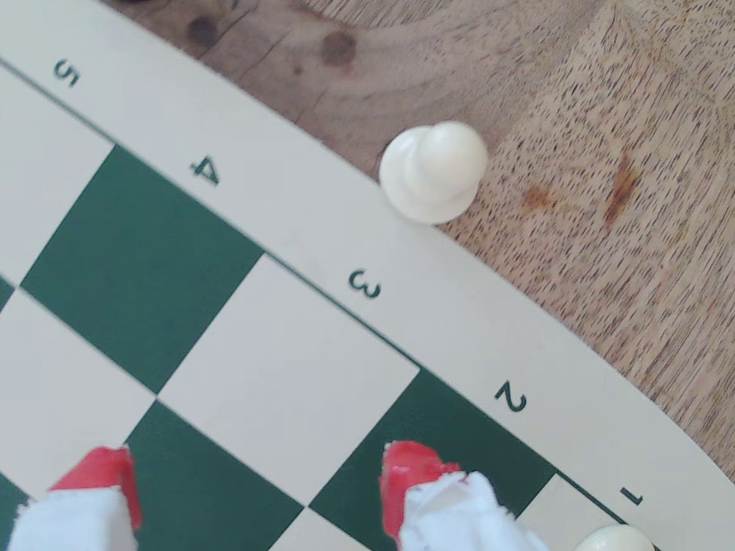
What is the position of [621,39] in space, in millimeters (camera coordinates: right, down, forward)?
(55, -51, 151)

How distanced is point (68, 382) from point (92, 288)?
0.066ft

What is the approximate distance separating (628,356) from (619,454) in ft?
0.069

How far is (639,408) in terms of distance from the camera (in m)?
0.153

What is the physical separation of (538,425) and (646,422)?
2.5cm

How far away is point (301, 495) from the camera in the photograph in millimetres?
151

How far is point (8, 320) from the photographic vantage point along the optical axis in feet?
0.481

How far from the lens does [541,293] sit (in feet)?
0.501

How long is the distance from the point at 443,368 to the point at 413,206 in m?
0.032

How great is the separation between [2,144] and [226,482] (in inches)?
3.33

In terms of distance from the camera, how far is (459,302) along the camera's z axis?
0.151 meters

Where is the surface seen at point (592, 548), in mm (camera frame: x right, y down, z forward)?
(48, 57, 149)

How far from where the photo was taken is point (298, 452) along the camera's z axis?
15.0cm

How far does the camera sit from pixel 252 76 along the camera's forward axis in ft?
0.485

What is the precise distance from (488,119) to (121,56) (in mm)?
75

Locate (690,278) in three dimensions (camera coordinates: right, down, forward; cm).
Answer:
(7.0, 0.0, 15.4)

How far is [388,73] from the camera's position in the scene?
149mm

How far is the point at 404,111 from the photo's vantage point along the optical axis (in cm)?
15.0
